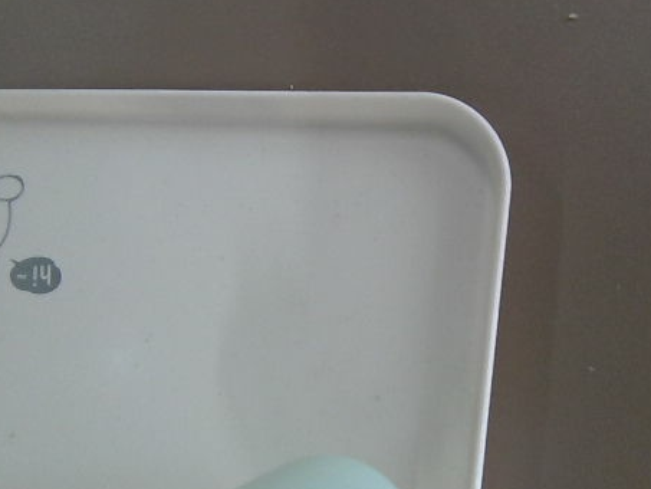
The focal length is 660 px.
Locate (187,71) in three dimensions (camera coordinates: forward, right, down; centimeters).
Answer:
(28.9, -5.8, -7.3)

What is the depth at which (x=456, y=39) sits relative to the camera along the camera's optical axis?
0.806 feet

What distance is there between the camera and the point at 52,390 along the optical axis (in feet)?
0.95

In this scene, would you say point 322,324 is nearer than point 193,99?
Yes

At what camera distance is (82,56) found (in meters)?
0.31

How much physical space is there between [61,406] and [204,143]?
0.13 metres

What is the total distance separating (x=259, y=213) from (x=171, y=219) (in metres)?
0.04

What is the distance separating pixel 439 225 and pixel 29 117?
0.648ft

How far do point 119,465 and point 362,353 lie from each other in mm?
112

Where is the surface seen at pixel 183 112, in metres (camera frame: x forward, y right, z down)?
(0.282, -0.058, -0.054)

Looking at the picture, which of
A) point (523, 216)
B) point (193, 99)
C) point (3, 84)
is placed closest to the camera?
point (523, 216)

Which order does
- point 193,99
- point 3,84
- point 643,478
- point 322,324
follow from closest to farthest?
point 643,478, point 322,324, point 193,99, point 3,84

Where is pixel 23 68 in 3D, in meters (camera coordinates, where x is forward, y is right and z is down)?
(0.323, -0.140, -0.082)

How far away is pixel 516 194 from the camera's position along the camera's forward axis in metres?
0.23

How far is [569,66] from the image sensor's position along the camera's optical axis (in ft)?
0.75

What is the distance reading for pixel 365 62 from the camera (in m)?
0.26

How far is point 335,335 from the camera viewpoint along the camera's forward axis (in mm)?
246

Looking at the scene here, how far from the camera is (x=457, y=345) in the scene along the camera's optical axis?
228mm

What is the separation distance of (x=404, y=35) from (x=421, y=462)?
15.8 cm

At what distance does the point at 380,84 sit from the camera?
255 mm

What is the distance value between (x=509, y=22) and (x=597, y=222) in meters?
0.08

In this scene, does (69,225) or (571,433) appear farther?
(69,225)

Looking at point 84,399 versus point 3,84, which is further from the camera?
point 3,84
